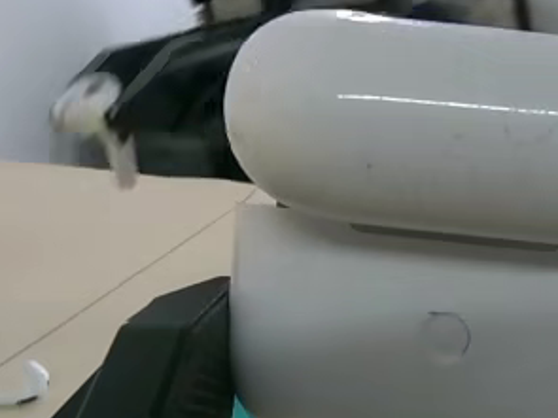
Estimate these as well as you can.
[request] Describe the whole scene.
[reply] A large, glossy white object with a rounded upper part fills the right side of the view, close to the camera. Black parts, probably the gripper's, sit beside it at the left, over a pale tan surface with a thin dark line across it. A small white item lies near the lower left corner, and the background at the top is blurry.
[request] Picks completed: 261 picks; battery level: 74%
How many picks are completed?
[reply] 261 picks have been completed.
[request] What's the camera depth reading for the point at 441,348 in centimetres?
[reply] about 8.3 cm
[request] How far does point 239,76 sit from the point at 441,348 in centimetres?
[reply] about 3.8 cm
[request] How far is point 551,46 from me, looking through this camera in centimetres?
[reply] about 7.9 cm
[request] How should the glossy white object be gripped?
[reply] Gently but firmly, since it looks smooth.
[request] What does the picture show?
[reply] It shows a close-up of a smooth white object with rounded edges next to black gripper-like parts, above a pale tan surface.
